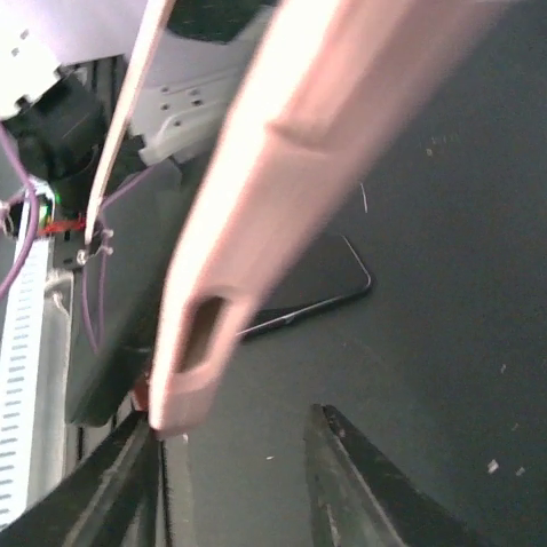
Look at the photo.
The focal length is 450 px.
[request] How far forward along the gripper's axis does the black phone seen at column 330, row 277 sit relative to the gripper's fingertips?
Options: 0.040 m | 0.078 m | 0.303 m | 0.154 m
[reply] 0.303 m
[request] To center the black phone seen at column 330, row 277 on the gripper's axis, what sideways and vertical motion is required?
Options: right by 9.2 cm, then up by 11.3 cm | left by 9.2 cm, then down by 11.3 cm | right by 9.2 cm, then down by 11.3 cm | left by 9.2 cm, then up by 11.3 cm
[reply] right by 9.2 cm, then down by 11.3 cm
